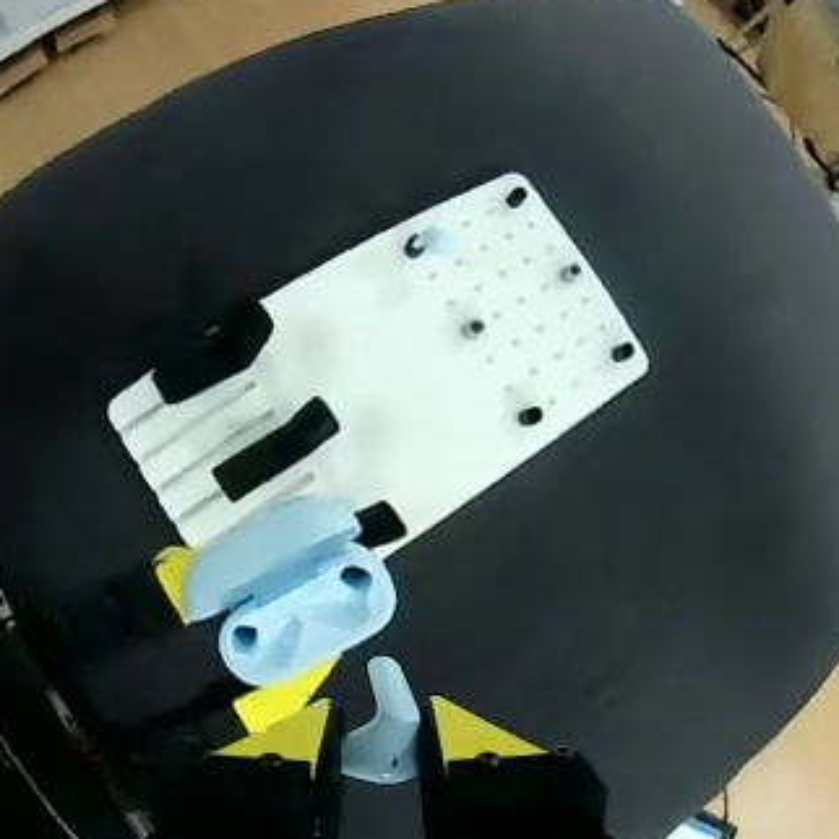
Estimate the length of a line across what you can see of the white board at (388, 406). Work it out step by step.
True span ≈ 15.7 cm
Opposite edges: (305, 278), (456, 509)
Apparent span = sqrt((456 - 305)^2 + (509 - 278)^2) = 276 px
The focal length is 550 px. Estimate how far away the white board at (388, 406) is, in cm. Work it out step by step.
Distance from the camera = focal length * true span / apparent span = 550 * 15.7 / 276 = 31.3 cm
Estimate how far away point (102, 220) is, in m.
0.277
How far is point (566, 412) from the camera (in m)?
0.318
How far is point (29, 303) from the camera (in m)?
0.271
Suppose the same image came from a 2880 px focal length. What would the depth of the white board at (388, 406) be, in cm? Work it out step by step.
Distance from the camera = focal length * true span / apparent span = 2880 * 15.7 / 276 = 163.8 cm
